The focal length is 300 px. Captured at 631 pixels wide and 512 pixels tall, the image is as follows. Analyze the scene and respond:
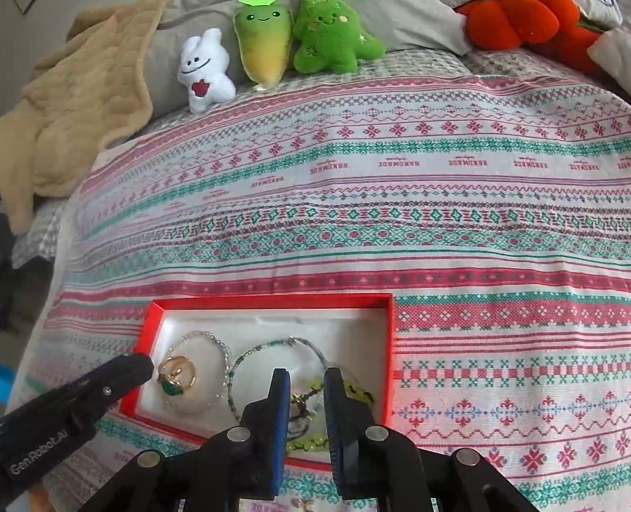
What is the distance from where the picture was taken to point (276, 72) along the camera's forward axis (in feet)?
1.64

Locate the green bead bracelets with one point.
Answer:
[307, 438]

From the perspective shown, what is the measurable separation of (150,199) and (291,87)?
0.996ft

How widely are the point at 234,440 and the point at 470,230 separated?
8.99 inches

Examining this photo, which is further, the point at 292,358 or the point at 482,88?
the point at 482,88

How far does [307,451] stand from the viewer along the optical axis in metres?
0.13

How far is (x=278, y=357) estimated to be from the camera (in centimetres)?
17.4

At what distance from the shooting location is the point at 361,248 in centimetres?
22.7

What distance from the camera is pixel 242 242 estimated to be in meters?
0.27

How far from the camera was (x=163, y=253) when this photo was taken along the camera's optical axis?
29.2cm

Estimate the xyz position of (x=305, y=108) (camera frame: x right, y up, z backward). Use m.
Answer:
(-0.012, 0.191, -0.350)

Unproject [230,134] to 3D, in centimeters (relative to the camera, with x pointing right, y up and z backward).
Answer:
(-11.6, 17.4, -38.1)

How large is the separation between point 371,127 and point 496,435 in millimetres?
313

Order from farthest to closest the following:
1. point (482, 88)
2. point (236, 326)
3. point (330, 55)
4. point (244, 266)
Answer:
point (330, 55)
point (482, 88)
point (244, 266)
point (236, 326)

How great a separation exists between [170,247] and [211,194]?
0.301ft

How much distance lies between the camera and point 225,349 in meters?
0.18

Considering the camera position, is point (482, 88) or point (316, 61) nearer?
point (482, 88)

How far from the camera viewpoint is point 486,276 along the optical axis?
189mm
